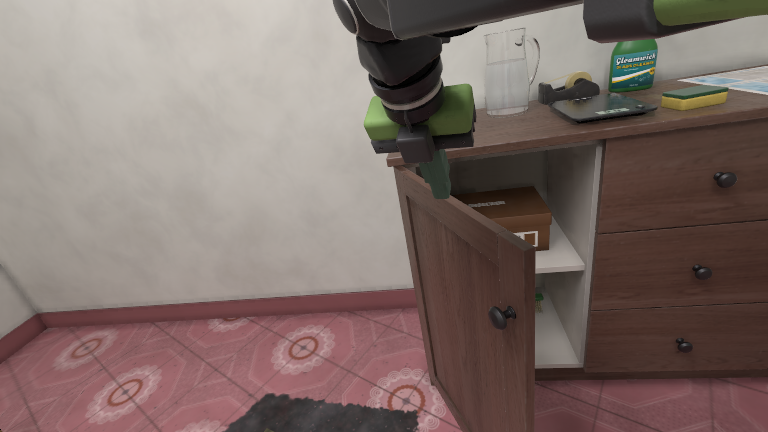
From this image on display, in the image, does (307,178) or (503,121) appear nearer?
(503,121)

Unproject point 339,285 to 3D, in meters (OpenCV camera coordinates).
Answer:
(-0.194, 0.302, 1.553)

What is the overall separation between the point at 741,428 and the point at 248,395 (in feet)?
4.768

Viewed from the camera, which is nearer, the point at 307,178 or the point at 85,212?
the point at 307,178

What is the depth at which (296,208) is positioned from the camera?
140.7cm

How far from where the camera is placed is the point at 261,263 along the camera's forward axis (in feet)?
5.090

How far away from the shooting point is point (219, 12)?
1.124 meters

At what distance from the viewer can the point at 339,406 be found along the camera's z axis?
1177mm

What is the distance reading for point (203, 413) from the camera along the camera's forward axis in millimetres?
1246

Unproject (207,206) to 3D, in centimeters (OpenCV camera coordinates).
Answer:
(-71.9, -3.9, 145.4)

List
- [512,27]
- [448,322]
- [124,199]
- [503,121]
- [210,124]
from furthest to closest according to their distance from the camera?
[124,199], [210,124], [512,27], [503,121], [448,322]

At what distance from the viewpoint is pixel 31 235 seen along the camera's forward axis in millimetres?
1642

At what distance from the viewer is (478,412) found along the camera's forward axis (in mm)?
810

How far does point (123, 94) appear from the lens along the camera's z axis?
128.4 cm

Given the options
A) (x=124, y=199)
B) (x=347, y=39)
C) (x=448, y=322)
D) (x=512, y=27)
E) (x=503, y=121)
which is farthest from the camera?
(x=124, y=199)

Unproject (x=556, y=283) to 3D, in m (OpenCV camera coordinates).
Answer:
(0.590, 0.231, 1.220)

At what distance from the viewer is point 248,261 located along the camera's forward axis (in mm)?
1555

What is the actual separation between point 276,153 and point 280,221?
28.5cm

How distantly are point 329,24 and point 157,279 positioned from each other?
4.526ft

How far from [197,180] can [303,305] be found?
2.269ft

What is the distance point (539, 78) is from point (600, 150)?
417 millimetres

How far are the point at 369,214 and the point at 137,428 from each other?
110.0 cm

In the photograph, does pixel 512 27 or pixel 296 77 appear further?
pixel 296 77
